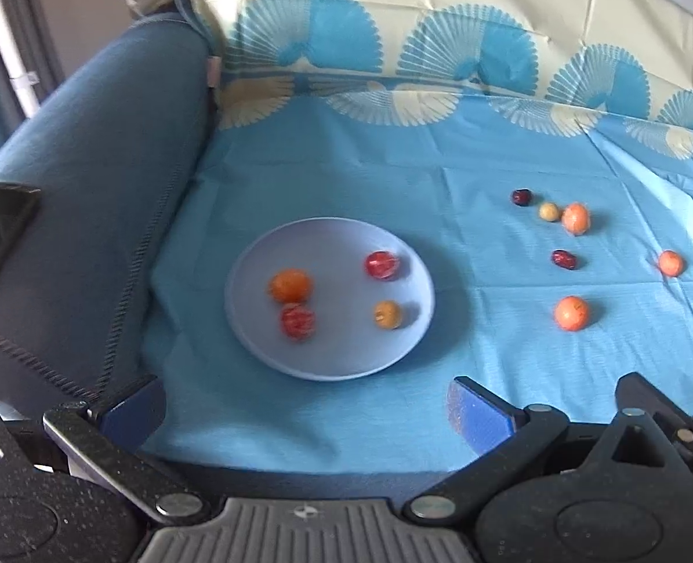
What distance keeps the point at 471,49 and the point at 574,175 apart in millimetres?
281

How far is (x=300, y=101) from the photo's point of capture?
2.249 feet

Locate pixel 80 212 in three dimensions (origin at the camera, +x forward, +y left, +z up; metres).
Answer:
(0.322, 0.230, 0.060)

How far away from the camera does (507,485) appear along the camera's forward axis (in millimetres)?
70

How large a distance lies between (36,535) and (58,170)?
0.378 m

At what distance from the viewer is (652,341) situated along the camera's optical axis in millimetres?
407

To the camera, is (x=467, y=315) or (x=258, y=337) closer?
(x=258, y=337)

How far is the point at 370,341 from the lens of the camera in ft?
1.301

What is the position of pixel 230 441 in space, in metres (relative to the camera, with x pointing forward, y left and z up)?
(0.327, 0.093, -0.131)

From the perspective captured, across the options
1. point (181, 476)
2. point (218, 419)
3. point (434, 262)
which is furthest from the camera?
point (434, 262)

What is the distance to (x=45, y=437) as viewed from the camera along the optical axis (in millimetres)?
78

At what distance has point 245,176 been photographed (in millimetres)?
559

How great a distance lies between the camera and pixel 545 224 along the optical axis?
20.66 inches

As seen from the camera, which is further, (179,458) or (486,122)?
(486,122)

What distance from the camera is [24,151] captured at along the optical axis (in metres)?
0.323

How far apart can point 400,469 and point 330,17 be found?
0.656 meters

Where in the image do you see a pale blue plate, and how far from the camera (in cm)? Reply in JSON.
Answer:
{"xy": [321, 358], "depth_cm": 38.1}

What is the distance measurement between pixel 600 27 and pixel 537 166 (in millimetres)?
358

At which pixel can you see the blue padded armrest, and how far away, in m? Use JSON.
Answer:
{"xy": [89, 213], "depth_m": 0.331}
